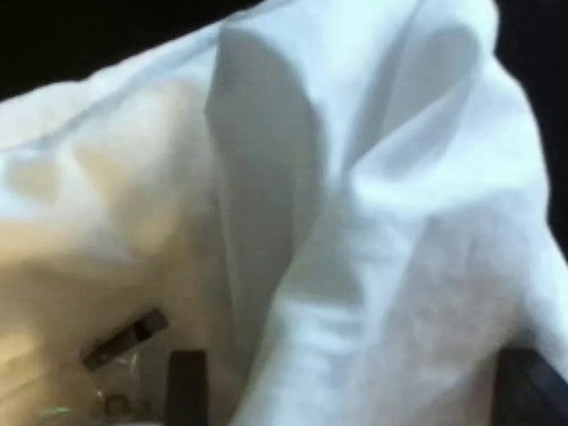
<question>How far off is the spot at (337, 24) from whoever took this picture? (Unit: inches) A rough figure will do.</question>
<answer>6 inches, roughly.</answer>
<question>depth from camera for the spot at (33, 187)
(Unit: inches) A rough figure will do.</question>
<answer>Roughly 6 inches.</answer>
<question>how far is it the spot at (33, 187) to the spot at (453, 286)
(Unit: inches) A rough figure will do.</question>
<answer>They're about 3 inches apart.</answer>
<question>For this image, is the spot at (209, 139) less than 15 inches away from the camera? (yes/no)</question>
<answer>yes</answer>
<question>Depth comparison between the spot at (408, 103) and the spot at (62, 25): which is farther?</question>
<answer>The spot at (62, 25) is farther.</answer>
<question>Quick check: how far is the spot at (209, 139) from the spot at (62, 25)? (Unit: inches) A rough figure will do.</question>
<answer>Roughly 2 inches in a straight line.</answer>
